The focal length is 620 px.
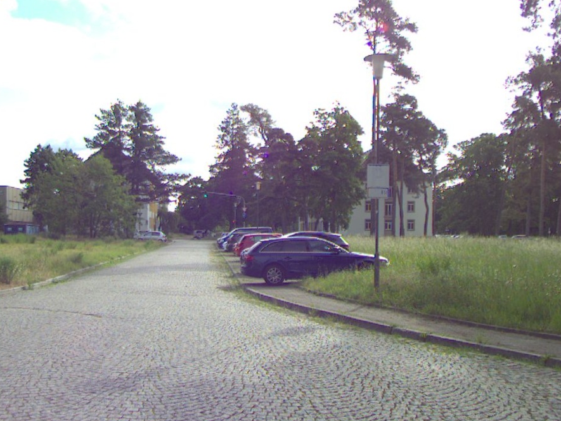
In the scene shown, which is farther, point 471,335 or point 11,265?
point 11,265

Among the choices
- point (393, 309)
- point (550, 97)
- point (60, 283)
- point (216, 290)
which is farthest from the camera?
point (550, 97)

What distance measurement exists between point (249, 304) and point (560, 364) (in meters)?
6.30

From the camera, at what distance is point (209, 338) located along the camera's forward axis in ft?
28.5

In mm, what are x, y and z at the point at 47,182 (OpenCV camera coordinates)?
(-27333, -3116, 70614)

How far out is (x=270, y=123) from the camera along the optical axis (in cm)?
8035

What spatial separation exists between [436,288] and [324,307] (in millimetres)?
2211

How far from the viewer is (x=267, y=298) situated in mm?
14848

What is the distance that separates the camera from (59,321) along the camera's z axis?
965cm

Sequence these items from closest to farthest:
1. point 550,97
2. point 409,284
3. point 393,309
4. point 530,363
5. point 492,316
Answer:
1. point 530,363
2. point 492,316
3. point 393,309
4. point 409,284
5. point 550,97

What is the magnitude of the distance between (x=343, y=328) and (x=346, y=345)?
5.69ft

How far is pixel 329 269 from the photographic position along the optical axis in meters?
17.3

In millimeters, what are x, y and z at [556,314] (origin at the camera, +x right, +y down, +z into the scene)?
(4282, 1586, 10510)

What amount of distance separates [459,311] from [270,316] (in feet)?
10.9

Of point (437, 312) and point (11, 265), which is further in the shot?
point (11, 265)

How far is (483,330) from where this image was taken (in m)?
10.6

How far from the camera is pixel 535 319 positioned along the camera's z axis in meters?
10.6

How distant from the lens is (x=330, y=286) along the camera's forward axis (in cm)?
1531

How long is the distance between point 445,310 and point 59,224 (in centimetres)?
6505

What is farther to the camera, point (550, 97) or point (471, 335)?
point (550, 97)

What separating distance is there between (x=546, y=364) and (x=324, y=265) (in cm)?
1112

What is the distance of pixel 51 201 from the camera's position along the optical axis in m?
71.9

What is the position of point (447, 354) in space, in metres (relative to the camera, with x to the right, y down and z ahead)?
(2.16, 1.83, 8.55)
